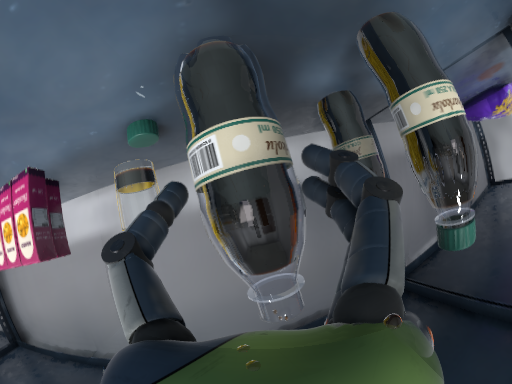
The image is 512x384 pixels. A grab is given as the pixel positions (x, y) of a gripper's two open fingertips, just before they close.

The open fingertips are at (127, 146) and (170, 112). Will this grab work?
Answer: Yes

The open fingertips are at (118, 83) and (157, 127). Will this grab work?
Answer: No

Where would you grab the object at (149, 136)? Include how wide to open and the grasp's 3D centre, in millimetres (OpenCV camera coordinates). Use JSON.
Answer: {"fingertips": [[126, 116], [161, 138]], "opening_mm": 64, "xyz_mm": [-102, -59, 160]}

